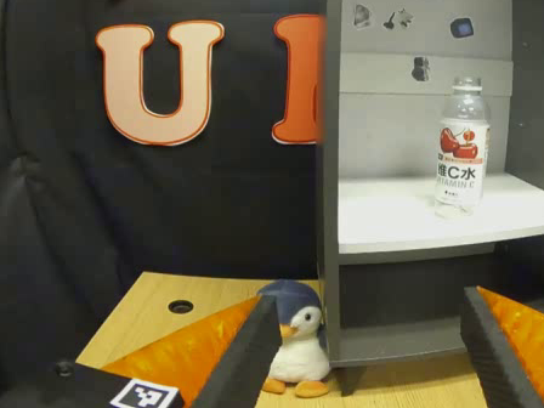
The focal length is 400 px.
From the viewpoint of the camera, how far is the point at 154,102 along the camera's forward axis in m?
0.85

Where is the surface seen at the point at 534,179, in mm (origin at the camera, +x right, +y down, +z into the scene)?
(437, -29, 545)

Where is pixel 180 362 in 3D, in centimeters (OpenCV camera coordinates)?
(-3.2, 5.8, 11.4)

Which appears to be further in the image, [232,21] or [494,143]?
[232,21]

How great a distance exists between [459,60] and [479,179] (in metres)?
0.32

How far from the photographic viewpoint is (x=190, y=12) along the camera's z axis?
0.77 m

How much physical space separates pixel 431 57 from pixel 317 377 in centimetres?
65.3

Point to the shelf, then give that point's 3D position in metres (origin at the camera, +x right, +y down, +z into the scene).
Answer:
(428, 216), at (0.197, 0.024, 0.471)

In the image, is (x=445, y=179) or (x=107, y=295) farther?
(x=107, y=295)

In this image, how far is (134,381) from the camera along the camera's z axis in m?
0.09

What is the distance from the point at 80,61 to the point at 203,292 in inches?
27.31

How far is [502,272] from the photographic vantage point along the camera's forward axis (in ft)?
2.00

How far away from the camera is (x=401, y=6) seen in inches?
22.53

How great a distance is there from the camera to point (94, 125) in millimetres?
897

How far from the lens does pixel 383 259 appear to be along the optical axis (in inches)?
27.92

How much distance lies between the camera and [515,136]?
60.0 cm

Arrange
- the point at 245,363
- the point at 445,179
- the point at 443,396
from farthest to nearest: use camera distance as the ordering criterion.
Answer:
the point at 443,396 > the point at 445,179 > the point at 245,363

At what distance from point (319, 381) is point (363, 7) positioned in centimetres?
72.8
